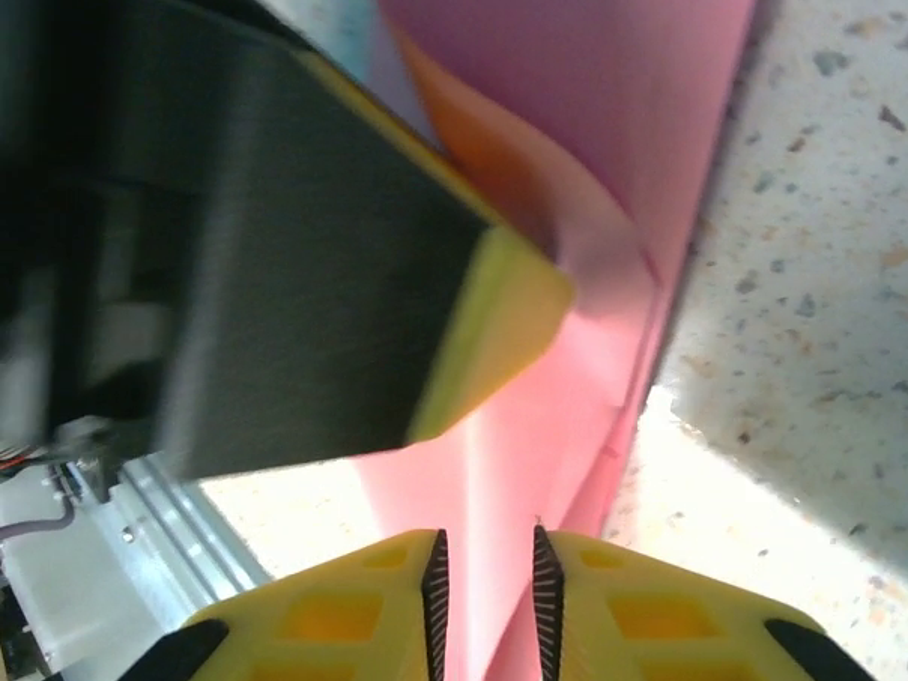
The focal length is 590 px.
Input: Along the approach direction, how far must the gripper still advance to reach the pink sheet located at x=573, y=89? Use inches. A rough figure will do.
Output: 2 in
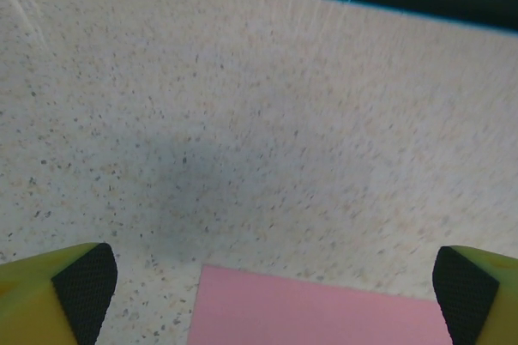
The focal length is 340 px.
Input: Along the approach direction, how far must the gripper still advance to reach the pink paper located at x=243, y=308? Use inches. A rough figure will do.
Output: 3 in
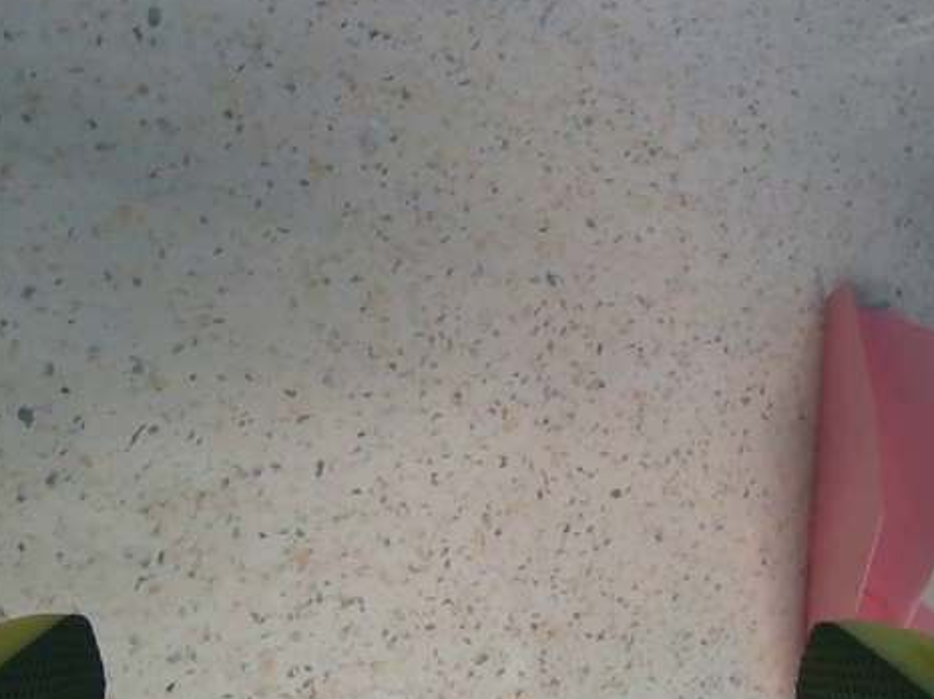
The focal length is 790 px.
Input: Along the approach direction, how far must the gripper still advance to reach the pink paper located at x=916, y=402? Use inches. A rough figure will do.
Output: 8 in
